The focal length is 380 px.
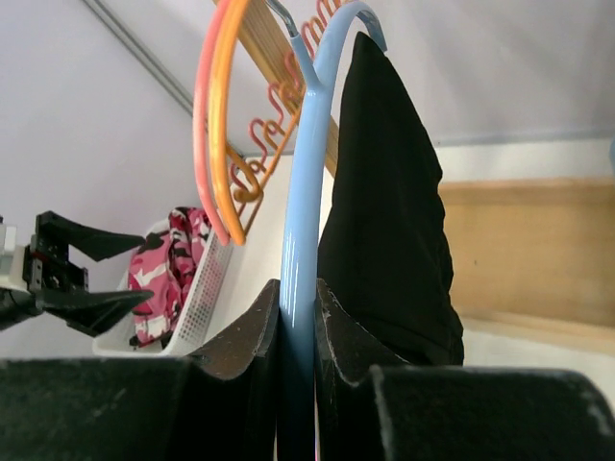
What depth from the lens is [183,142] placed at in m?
1.045

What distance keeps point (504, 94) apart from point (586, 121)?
0.459ft

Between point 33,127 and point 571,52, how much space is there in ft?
3.204

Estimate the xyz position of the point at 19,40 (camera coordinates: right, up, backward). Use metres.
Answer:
(-0.565, 0.379, -0.732)

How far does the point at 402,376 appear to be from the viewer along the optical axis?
3.5 cm

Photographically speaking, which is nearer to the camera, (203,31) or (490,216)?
(490,216)

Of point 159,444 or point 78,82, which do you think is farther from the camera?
point 78,82

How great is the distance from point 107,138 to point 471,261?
2.738 ft

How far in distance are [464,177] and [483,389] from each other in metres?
0.733

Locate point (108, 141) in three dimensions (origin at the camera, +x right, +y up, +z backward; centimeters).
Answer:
(-47.3, 21.8, -88.5)

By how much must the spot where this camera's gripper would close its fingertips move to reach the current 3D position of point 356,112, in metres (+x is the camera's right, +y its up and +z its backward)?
(0.035, 0.097, -0.091)

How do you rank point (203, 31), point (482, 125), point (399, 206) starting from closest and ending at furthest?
point (399, 206) < point (482, 125) < point (203, 31)

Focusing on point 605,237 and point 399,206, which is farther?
point 605,237

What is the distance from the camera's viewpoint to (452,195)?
2.149 ft

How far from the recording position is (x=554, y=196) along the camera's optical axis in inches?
22.37

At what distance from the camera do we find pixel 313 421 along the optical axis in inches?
4.05

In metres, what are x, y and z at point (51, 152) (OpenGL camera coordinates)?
(-0.547, 0.174, -0.795)

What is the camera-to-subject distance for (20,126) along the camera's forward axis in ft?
2.450

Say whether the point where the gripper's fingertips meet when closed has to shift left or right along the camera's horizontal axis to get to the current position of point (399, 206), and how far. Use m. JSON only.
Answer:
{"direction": "right", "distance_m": 0.058}

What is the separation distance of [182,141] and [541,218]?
34.64 inches

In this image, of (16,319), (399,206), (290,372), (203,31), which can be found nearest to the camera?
(290,372)

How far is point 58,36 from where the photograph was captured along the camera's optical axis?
2.562 ft

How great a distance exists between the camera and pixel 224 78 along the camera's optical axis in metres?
0.295

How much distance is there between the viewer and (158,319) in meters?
0.813

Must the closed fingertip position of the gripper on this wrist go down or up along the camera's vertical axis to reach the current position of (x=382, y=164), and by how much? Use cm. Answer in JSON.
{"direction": "up", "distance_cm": 6.2}

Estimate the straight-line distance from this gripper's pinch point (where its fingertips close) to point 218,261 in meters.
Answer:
0.730

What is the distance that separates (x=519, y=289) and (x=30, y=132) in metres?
0.946
